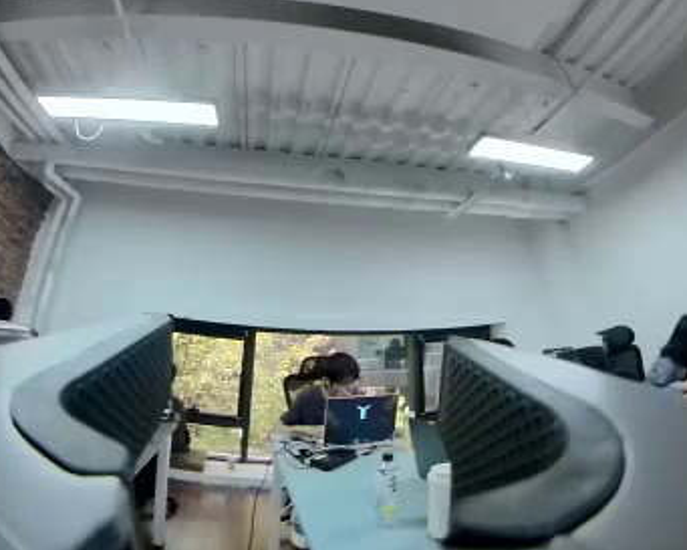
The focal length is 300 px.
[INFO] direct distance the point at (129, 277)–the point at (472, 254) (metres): 3.1
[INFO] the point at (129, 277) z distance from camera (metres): 2.2
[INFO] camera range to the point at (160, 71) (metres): 1.5
